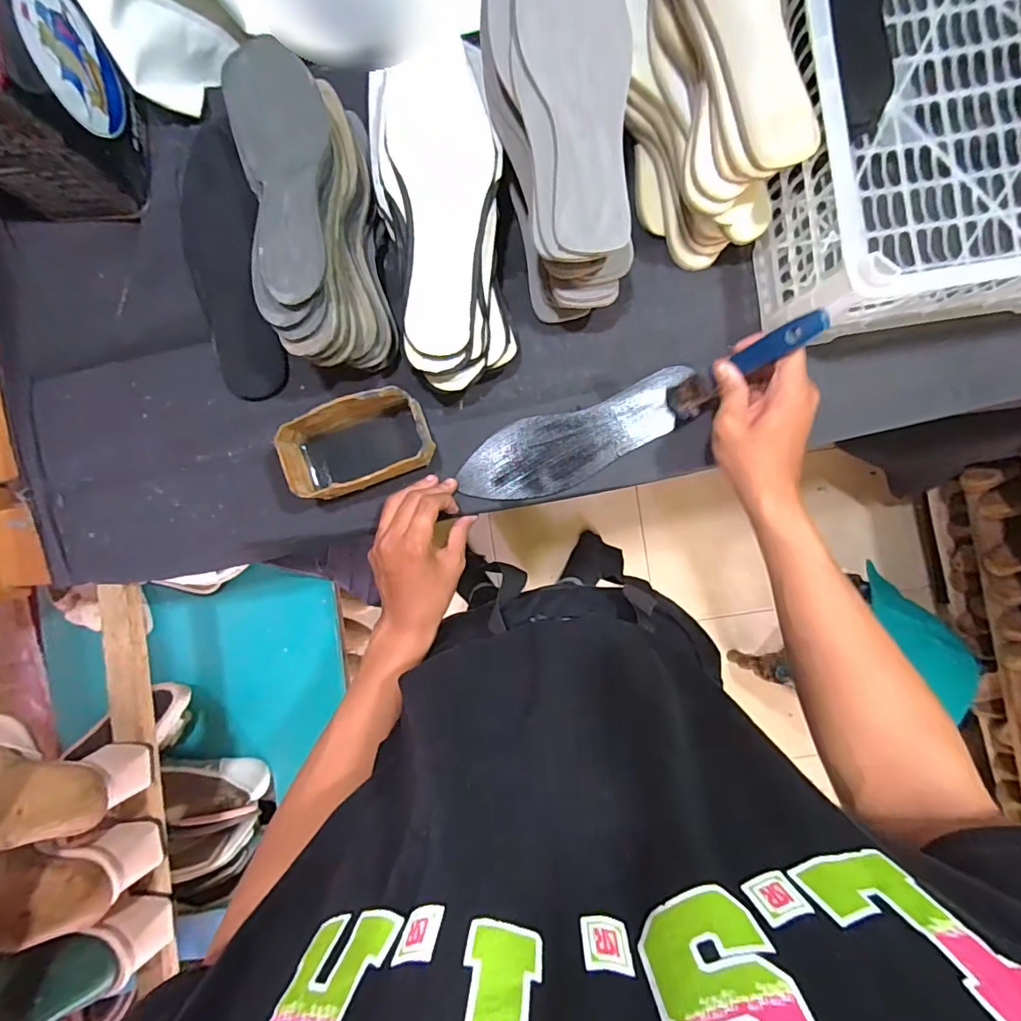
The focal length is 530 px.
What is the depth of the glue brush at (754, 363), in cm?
45.1
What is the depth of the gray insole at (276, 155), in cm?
41.9
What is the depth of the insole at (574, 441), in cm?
52.5
